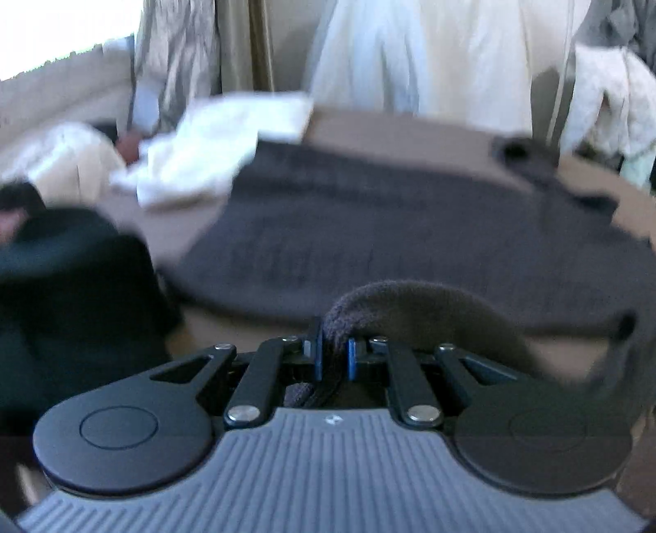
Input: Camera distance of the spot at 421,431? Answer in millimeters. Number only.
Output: 60
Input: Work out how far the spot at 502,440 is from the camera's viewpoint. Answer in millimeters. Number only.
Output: 52
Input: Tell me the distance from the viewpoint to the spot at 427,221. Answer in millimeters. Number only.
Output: 380
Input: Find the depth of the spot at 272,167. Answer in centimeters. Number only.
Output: 44.5
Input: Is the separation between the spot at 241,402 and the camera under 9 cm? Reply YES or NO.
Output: YES.
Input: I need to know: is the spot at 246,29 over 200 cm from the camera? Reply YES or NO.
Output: NO.
